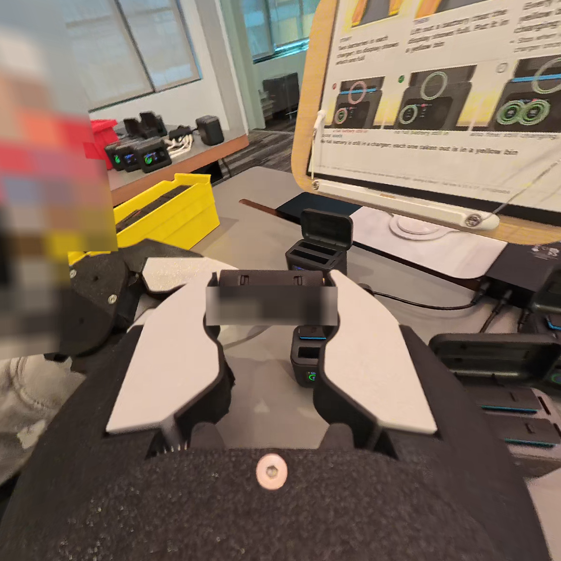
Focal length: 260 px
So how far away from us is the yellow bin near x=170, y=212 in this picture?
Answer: About 44.1 centimetres
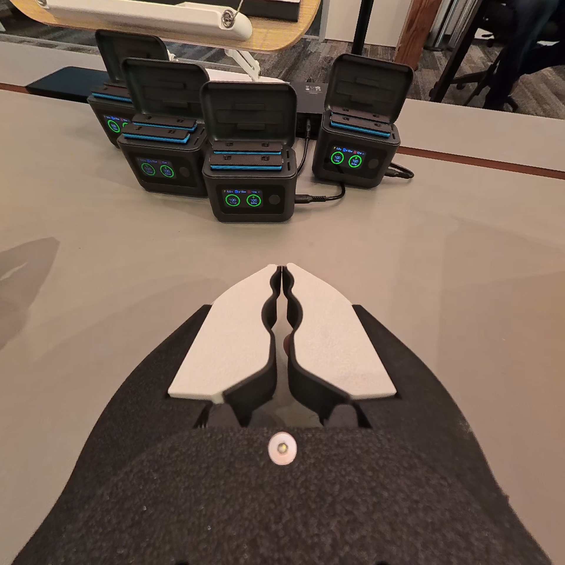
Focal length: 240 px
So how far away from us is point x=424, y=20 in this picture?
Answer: About 169.0 centimetres
